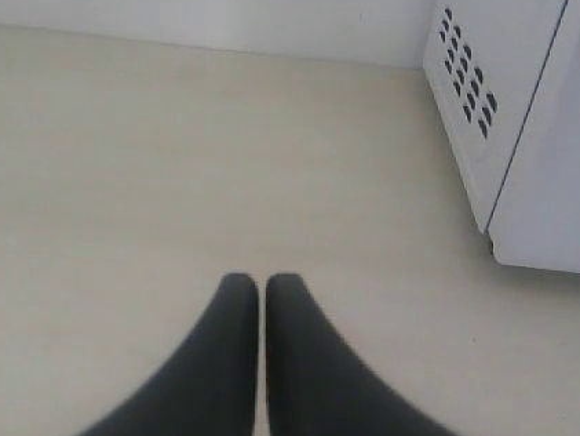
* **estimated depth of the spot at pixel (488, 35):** 46.8 centimeters.
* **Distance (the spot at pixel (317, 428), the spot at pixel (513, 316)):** 36.8 centimeters.
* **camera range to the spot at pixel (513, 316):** 41.1 centimeters.
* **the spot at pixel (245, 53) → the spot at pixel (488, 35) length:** 28.2 centimeters.
